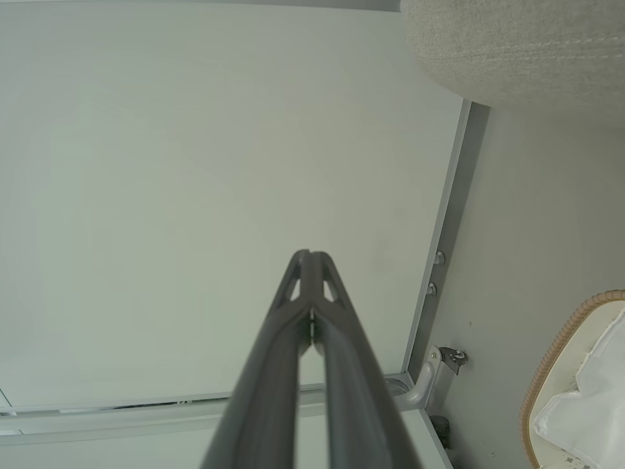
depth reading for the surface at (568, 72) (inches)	7.2
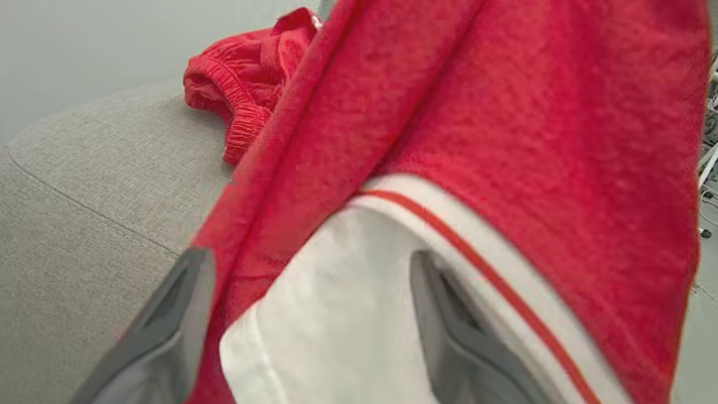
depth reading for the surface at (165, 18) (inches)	31.5
